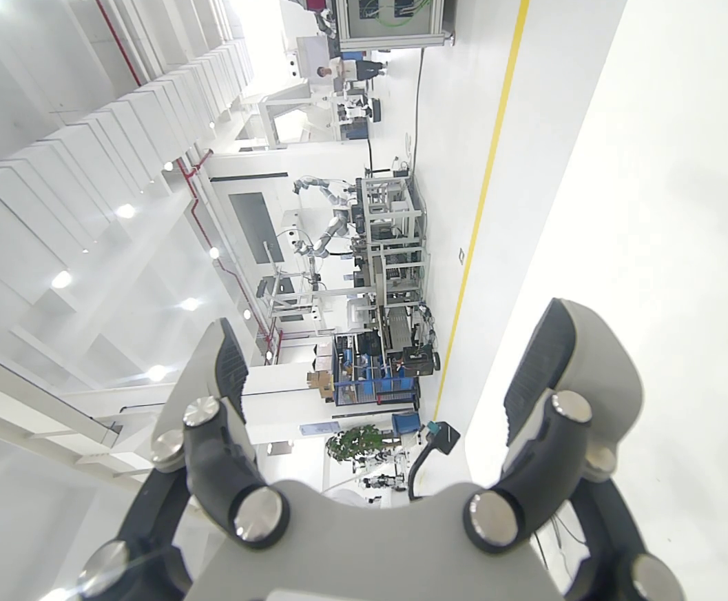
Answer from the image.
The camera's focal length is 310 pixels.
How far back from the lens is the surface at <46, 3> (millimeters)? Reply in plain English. Seen from the camera, the surface at <46, 3> lies at a depth of 3721 mm.
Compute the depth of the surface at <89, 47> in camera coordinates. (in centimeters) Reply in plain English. The camera sees the surface at <89, 47> at a depth of 422.6 cm.
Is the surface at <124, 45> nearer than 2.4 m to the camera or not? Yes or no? no
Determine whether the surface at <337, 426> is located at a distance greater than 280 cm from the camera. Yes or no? yes
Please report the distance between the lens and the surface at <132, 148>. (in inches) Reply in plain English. The z-distance from the camera to the surface at <132, 148> is 151.6 in.
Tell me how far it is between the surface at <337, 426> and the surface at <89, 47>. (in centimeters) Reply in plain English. Between the surface at <337, 426> and the surface at <89, 47>, the distance is 682.8 cm.
